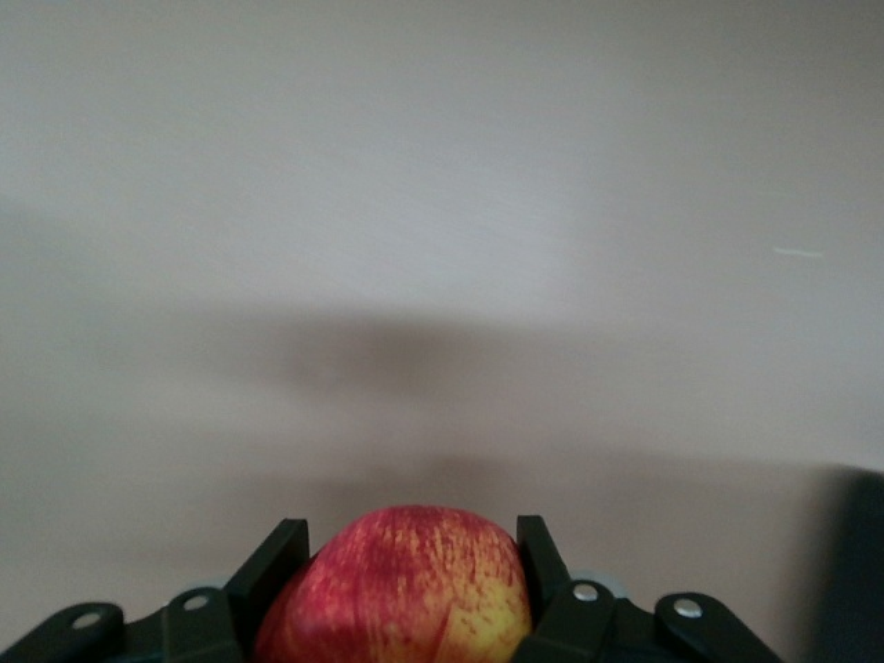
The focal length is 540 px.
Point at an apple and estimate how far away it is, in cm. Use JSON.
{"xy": [416, 583], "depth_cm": 11.1}
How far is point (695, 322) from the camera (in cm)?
24.2
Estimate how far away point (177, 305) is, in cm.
22.8
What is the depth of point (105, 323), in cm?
22.7
